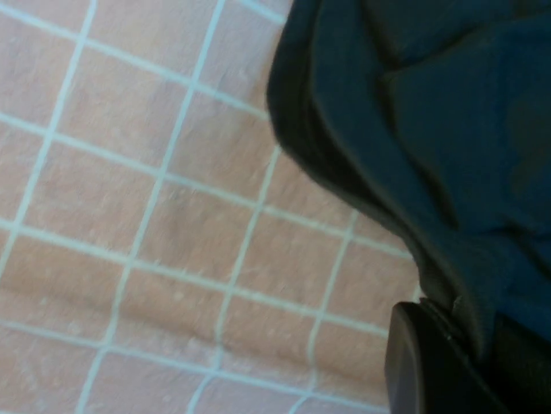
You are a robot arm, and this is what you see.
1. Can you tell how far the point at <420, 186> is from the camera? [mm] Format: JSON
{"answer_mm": 253}
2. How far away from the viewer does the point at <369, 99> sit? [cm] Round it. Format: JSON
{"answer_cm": 25}
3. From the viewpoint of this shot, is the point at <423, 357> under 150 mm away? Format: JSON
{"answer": true}
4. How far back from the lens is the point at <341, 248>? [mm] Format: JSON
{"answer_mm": 255}
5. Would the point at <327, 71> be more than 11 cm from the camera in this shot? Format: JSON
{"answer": true}
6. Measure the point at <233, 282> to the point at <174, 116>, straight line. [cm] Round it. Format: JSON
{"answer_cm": 8}
